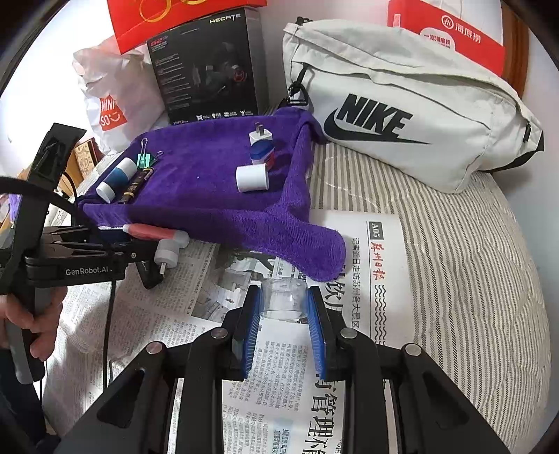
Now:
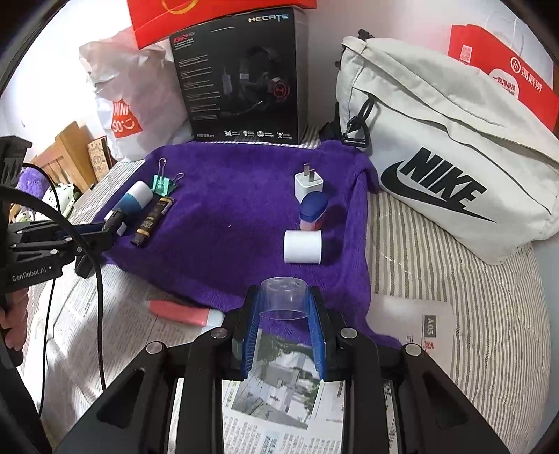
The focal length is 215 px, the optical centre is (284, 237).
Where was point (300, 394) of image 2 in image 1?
hidden
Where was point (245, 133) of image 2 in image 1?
[213, 115]
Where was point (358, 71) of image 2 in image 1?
[295, 47]
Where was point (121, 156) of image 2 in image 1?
[107, 149]
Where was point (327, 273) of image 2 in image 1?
[274, 196]
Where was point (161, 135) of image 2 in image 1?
[143, 126]
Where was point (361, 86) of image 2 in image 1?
[297, 58]
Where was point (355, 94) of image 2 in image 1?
[294, 66]
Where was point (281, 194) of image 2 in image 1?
[242, 153]
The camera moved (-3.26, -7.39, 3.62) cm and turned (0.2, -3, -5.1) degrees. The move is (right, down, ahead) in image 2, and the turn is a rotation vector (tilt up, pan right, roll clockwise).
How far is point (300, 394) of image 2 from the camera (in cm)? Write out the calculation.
Match in image 1: hidden, so can't triangulate
Depth ≈ 13.0 cm
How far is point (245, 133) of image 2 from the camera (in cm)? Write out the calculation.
Match in image 1: (213, 115)
Lens distortion: too large to triangulate
Depth ≈ 33.9 cm
